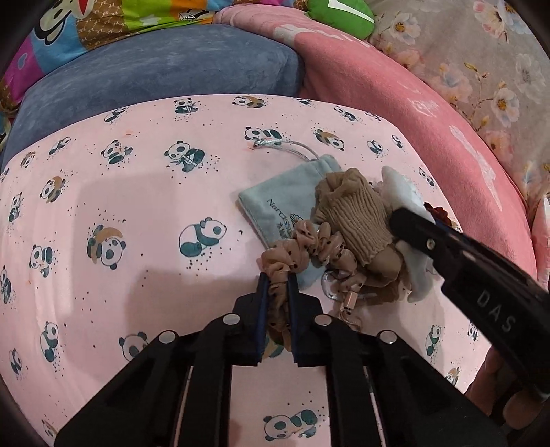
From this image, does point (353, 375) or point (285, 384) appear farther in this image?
point (285, 384)

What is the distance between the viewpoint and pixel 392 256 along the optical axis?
0.365 ft

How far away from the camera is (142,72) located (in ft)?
0.716

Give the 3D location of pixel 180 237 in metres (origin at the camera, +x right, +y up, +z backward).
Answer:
(-0.061, -0.007, -0.122)

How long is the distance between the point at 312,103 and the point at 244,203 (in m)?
0.194

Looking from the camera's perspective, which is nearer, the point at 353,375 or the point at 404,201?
the point at 353,375

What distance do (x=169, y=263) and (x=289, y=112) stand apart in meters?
0.195

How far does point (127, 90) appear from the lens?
0.675ft

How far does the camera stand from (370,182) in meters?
0.195

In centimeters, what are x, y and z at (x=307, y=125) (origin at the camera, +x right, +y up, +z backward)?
(3.0, 10.9, -21.1)

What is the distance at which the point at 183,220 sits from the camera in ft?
0.415

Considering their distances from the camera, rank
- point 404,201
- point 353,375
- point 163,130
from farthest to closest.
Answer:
point 163,130
point 404,201
point 353,375

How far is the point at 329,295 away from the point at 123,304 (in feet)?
0.425

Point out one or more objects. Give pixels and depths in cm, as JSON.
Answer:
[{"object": "beige dotted scrunchie", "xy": [301, 246], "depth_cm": 12.1}, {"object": "panda-print pink cloth", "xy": [138, 212], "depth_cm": 12.0}, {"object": "grey-blue drawstring pouch", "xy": [289, 195], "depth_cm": 15.1}, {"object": "tan ribbed sock", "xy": [357, 212], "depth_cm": 12.5}]

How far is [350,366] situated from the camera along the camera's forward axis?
5.3 centimetres

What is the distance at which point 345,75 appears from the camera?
14.10 inches

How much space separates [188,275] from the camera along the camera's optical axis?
4.43 inches

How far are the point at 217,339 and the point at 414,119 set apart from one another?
17.34 inches
